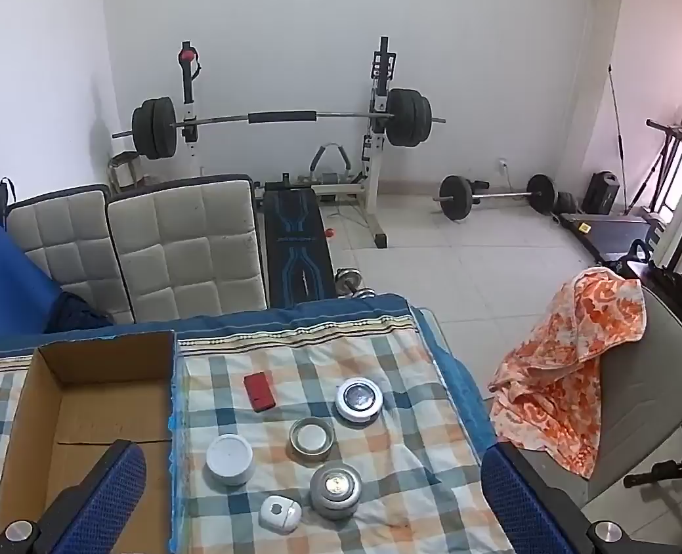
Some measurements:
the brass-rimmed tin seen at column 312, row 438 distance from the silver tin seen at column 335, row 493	10.2 cm
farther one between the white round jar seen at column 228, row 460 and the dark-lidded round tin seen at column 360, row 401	the dark-lidded round tin
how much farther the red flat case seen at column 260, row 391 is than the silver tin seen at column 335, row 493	15.4 cm
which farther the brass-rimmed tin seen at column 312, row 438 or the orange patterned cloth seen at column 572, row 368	the orange patterned cloth
